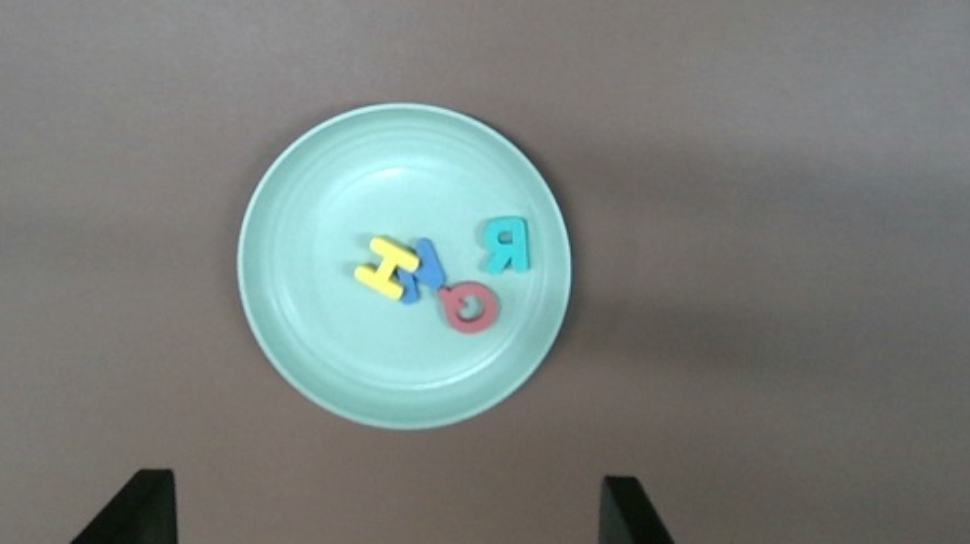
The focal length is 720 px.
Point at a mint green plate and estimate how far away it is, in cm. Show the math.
Position in the image: (406, 175)
Edges: (238, 266), (569, 266)
Apparent size = 569 - 238 = 331 px
Physical size ≈ 19.7 cm
Distance from the camera = focal length × physical size / apparent size = 720 × 19.7 / 331 = 42.9 cm
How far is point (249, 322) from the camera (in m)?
0.437
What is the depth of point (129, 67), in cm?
43.7
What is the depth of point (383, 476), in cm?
48.3
